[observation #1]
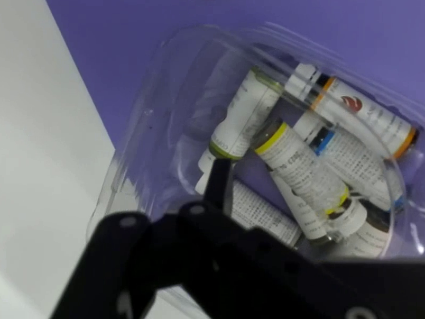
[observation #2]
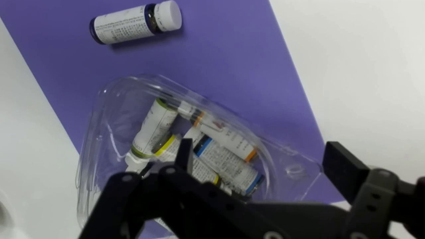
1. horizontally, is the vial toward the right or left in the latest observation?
Left.
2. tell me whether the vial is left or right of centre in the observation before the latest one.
Right.
